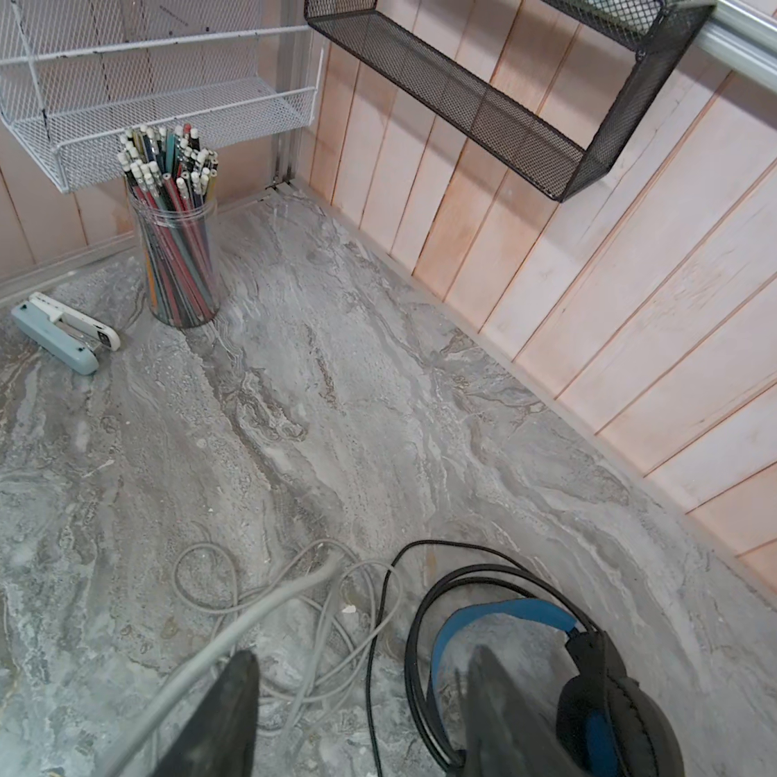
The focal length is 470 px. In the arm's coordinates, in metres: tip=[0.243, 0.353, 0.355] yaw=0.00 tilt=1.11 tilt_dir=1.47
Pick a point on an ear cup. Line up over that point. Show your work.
Ear cup: at (649, 761)
Spot straight below the gripper: (269, 748)
Gap right in the picture: about 0.263 m
Gap up in the picture: about -0.011 m
Picture right, in the arm's axes = (cos(yaw), sin(yaw)) = (cos(0.00), sin(0.00)) = (1.000, 0.000)
Picture up, in the arm's axes = (-sin(yaw), cos(yaw)) = (0.000, 1.000)
Move = gap right * picture right + gap up * picture up = 0.263 * (1.000, 0.000) + (-0.011) * (0.000, 1.000) = (0.263, -0.011) m
Goal = tip + move = (0.243, 0.353) + (0.263, -0.011) = (0.506, 0.342) m
Length of the move = sqrt(0.263^2 + (-0.011)^2) = 0.263 m
Lined up before the move (within 0.02 m)? 0.263 >= 0.02, so no
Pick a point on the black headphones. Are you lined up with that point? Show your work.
Black headphones: at (612, 730)
Spot straight below the gripper: (269, 748)
Gap right in the picture: about 0.247 m
Gap up in the picture: about 0.007 m
Picture right, in the arm's axes = (cos(yaw), sin(yaw)) = (cos(0.00), sin(0.00)) = (1.000, 0.000)
Picture up, in the arm's axes = (-sin(yaw), cos(yaw)) = (0.000, 1.000)
Move = gap right * picture right + gap up * picture up = 0.247 * (1.000, 0.000) + 0.007 * (0.000, 1.000) = (0.247, 0.007) m
Goal = tip + move = (0.243, 0.353) + (0.247, 0.007) = (0.490, 0.360) m
Length of the move = sqrt(0.247^2 + 0.007^2) = 0.247 m
Lined up (within 0.02 m)? 0.247 >= 0.02, so no
